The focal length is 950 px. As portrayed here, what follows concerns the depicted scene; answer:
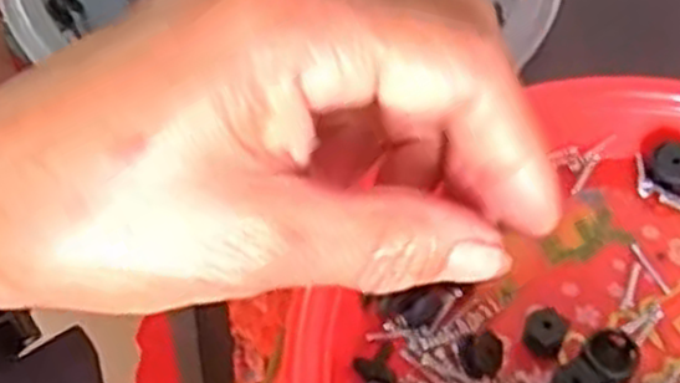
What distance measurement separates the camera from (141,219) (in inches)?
6.77

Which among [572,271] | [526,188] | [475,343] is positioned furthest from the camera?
[572,271]

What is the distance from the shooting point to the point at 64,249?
17.2 cm

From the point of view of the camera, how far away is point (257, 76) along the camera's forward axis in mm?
165

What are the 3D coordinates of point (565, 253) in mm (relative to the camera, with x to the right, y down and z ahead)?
(77, 21, 329)

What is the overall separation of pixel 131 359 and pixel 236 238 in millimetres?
876

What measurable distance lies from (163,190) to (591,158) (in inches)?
8.74

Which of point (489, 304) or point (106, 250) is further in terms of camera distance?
point (489, 304)

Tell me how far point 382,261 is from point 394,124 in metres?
0.04

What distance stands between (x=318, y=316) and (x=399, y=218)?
0.10 meters

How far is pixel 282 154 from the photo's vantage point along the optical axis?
7.07 inches

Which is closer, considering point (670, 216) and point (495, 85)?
point (495, 85)

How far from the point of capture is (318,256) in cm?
18.2

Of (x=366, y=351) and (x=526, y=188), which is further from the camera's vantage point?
(x=366, y=351)

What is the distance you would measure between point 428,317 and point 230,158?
0.491ft

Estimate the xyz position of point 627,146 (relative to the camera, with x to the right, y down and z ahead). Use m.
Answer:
(0.107, -0.017, 0.356)

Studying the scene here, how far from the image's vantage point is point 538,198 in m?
0.19

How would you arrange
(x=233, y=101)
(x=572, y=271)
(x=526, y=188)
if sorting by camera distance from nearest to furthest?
(x=233, y=101) → (x=526, y=188) → (x=572, y=271)

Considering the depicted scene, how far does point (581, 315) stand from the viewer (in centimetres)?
31.6

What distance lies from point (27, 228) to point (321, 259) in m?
0.05

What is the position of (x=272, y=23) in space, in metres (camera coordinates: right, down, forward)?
(-0.012, -0.029, 0.165)

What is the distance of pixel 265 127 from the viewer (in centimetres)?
17.1

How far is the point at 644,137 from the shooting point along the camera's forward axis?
1.165 feet
